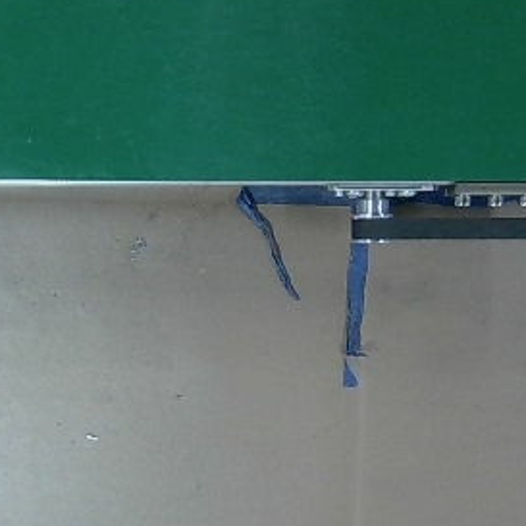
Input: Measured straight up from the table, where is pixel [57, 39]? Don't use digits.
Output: seven centimetres
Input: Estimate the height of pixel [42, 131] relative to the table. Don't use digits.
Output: seven centimetres
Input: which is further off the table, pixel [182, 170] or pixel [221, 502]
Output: pixel [182, 170]
